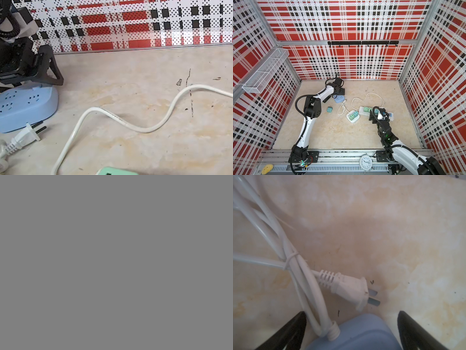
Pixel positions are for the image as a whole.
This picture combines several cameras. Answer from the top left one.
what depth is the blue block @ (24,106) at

About 44.1 cm from the camera.

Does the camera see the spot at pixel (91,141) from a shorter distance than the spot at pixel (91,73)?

yes

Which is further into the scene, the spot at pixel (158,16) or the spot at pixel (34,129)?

the spot at pixel (158,16)

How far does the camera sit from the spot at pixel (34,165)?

Approximately 36.3 cm.

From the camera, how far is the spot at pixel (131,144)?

Looks like 33.6 cm.

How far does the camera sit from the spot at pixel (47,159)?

Somewhere near 36.5 cm.

